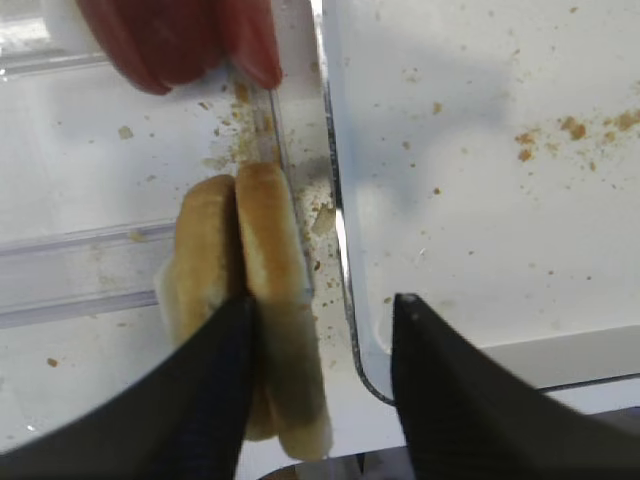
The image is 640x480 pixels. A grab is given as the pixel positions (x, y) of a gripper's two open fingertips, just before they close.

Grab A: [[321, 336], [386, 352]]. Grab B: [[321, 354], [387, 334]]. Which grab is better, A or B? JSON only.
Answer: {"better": "B", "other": "blocked"}

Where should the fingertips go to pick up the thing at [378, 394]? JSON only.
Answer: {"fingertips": [[325, 355], [382, 333]]}

